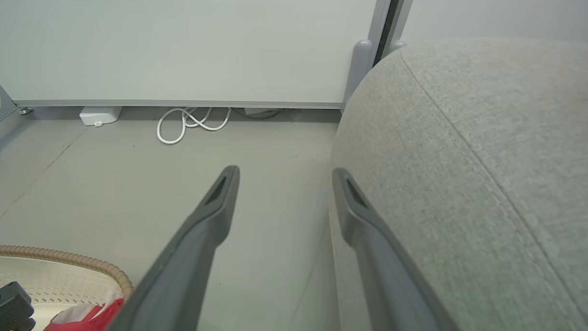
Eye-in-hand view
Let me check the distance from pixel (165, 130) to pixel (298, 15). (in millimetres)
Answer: 462 millimetres
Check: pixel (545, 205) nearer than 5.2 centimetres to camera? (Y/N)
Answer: N
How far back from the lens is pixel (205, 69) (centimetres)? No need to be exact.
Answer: 56 centimetres
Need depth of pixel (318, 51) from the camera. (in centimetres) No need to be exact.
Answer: 54 centimetres
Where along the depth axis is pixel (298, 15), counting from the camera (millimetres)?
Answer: 481 millimetres
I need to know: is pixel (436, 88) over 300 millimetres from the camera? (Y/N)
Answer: N
